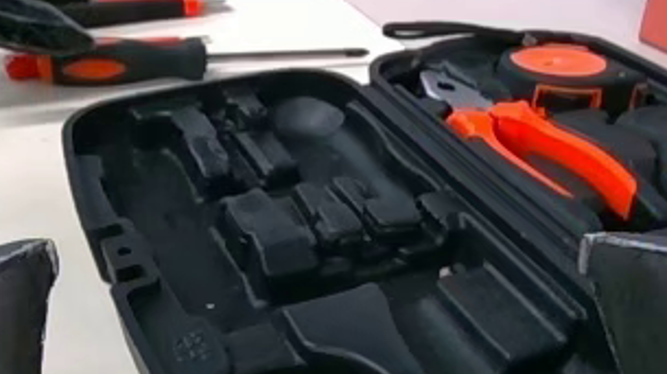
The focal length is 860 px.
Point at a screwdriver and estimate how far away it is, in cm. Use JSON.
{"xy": [121, 62], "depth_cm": 46.0}
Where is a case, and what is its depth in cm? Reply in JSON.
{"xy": [353, 296], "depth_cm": 28.3}
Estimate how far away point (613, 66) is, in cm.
41.5
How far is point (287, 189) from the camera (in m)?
0.370
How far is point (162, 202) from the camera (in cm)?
35.7
